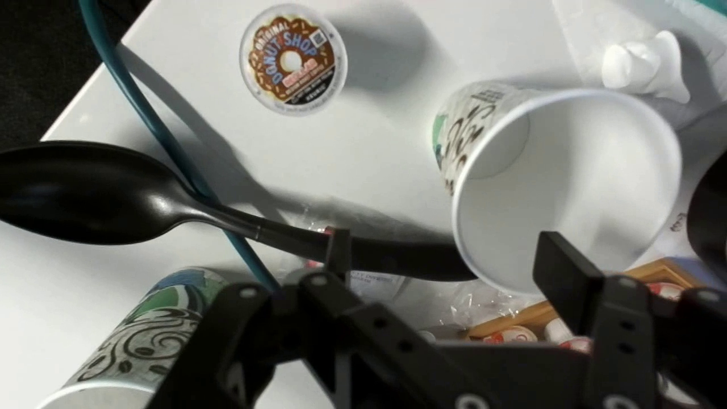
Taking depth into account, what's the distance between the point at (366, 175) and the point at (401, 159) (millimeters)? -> 25 mm
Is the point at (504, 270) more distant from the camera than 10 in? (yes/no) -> no
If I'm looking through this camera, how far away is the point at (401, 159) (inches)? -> 11 in
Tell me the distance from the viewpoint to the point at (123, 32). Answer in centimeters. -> 102 cm
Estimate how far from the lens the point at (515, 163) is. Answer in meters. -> 0.27 m
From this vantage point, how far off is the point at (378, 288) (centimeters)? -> 31 cm
